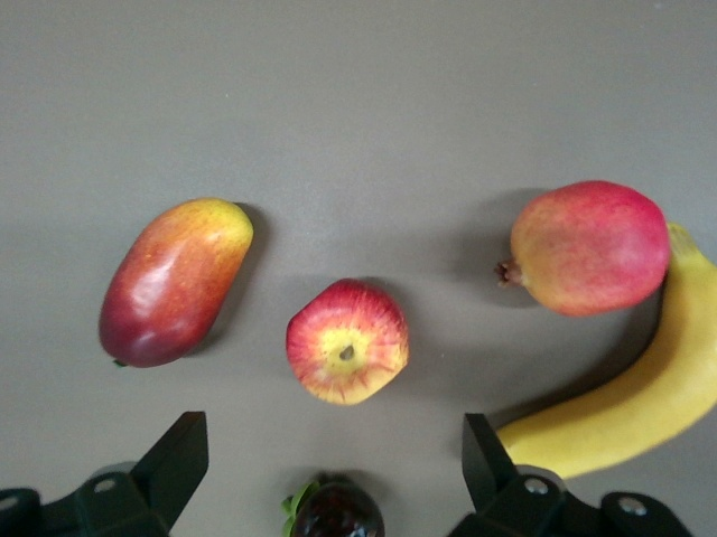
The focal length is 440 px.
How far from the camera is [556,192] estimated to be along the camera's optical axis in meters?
0.233

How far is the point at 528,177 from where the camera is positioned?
276 mm

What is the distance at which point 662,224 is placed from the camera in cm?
21.3

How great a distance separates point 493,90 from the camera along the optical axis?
0.275 meters

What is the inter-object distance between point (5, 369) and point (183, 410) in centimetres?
13.8

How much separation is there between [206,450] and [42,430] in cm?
25.1

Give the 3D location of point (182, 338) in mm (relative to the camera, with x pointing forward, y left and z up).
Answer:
(259, 108, -39)

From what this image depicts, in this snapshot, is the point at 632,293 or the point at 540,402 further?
the point at 540,402

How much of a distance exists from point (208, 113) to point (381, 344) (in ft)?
0.638

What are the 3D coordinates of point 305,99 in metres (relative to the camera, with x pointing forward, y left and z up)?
(0.285, 0.037, 0.115)

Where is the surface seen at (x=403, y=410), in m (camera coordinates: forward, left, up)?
(0.294, -0.028, -0.093)

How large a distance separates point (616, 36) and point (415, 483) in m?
0.318

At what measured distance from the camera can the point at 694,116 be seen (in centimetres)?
26.6

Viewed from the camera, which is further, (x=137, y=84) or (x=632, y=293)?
(x=137, y=84)

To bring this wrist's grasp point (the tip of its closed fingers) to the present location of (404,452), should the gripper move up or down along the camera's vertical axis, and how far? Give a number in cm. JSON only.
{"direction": "down", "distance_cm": 6.1}

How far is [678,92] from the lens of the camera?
0.265m

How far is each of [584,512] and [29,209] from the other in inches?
14.53

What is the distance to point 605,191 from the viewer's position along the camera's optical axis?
21.8 cm

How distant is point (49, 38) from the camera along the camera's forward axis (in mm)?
297

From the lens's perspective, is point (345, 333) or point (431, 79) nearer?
point (345, 333)

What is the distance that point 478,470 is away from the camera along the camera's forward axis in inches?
5.06

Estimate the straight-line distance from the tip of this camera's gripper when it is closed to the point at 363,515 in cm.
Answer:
13.1

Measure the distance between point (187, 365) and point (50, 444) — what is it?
4.89 inches

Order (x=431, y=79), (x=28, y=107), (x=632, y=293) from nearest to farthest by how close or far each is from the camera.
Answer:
(x=632, y=293) < (x=431, y=79) < (x=28, y=107)

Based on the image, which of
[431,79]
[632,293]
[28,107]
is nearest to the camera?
[632,293]

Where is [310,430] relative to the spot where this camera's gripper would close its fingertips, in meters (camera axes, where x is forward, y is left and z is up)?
(0.136, 0.025, -0.047)

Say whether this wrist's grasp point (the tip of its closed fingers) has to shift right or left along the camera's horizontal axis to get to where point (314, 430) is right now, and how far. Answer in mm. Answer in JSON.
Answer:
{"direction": "left", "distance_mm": 23}
